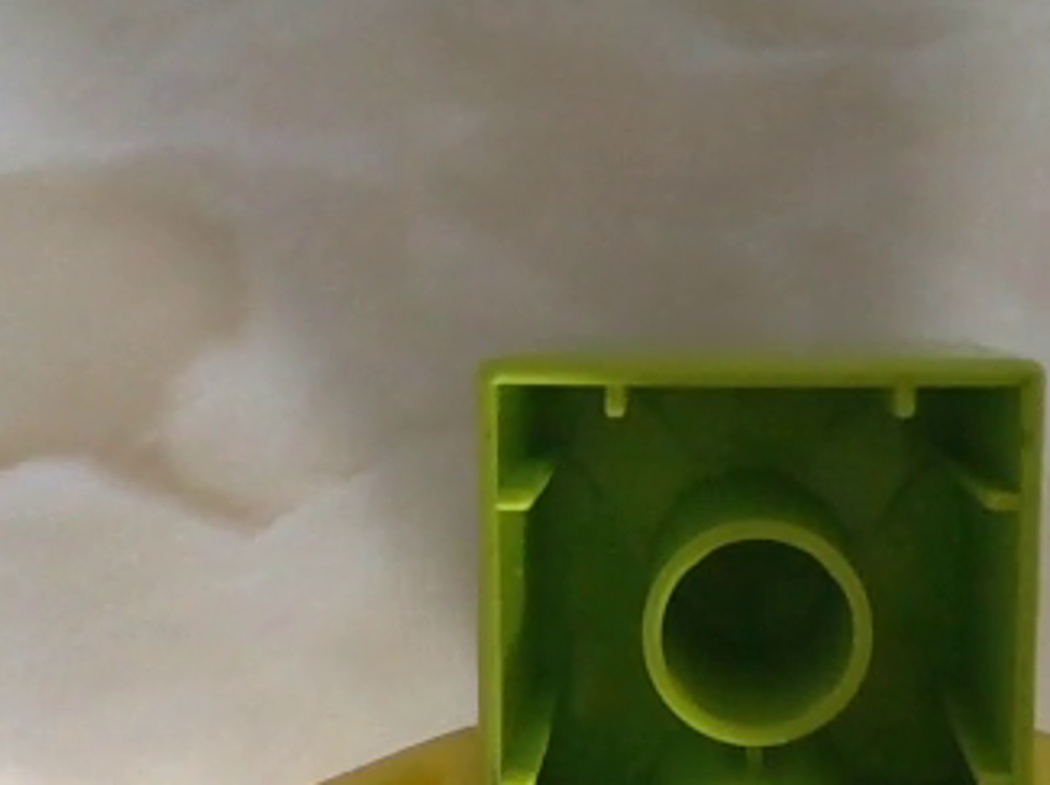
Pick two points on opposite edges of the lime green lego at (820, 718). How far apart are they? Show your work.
Physical span ≈ 3.0 cm
Edge pixels: (483, 718), (1029, 718)
Apparent span = 1029 - 483 = 546 px
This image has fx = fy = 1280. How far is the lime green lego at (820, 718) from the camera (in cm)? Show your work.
Distance = focal length · physical span / apparent span = 1280 · 3.0 / 546 = 7.0 cm
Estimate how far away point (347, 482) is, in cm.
10.1
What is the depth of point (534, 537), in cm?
7.5
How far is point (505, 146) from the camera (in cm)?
9.9
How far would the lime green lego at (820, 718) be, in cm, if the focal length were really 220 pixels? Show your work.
Distance = focal length · physical span / apparent span = 220 · 3.0 / 546 = 1.2 cm
